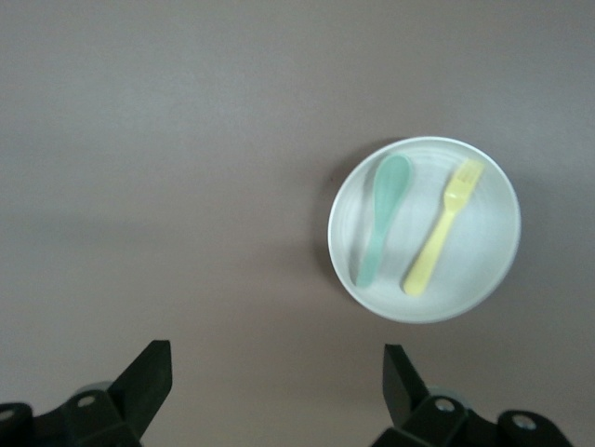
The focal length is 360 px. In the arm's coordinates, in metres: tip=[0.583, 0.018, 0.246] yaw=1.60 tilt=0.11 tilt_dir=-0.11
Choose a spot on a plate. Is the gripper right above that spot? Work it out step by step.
Plate: at (424, 229)
Going straight down, the gripper lands at: (294, 240)
Offset right in the picture ≈ 0.145 m
Offset up in the picture ≈ 0.011 m
Picture right, in the arm's axes = (cos(yaw), sin(yaw)) = (cos(1.60), sin(1.60)) = (-0.029, 1.000)
Picture up, in the arm's axes = (-sin(yaw), cos(yaw)) = (-1.000, -0.029)
Move = offset right * picture right + offset up * picture up = 0.145 * (-0.029, 1.000) + 0.011 * (-1.000, -0.029) = (-0.015, 0.145) m
Goal = tip + move = (0.583, 0.018) + (-0.015, 0.145) = (0.568, 0.163) m
Distance to move = sqrt((-0.015)^2 + 0.145^2) = 0.146 m
Lined up (within 0.02 m)? 0.146 >= 0.02, so no
